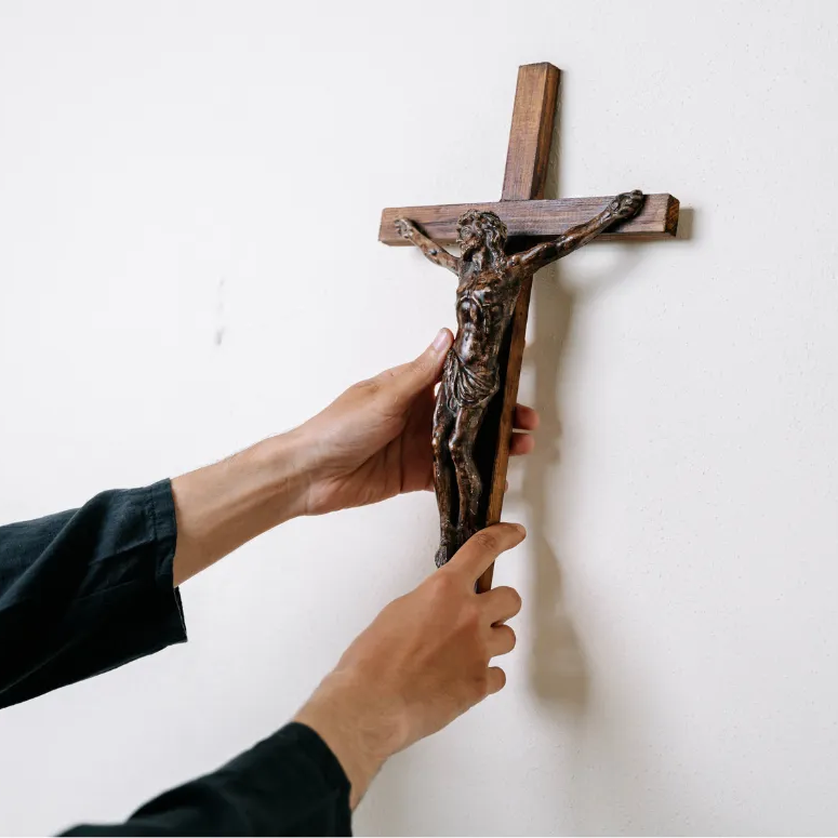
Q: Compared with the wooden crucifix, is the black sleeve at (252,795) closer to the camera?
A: yep
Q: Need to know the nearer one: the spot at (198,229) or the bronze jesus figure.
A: the bronze jesus figure
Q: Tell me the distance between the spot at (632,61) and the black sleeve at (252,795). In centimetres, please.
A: approximately 52.1 centimetres
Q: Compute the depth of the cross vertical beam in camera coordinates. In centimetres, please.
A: approximately 91.9 centimetres
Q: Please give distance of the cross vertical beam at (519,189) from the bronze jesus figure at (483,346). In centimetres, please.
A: approximately 11.9 centimetres
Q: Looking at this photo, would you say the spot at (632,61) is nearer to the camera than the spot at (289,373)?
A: yep
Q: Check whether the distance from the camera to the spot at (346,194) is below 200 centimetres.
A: yep
